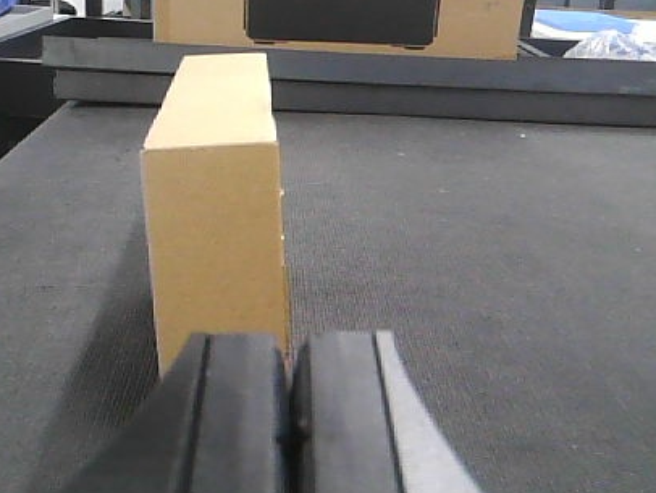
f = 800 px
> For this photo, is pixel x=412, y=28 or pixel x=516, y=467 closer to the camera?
Pixel x=516, y=467 sits closer.
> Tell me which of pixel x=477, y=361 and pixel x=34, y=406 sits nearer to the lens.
Pixel x=34, y=406 is nearer the lens.
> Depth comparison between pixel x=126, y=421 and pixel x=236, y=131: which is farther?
That's pixel x=126, y=421.
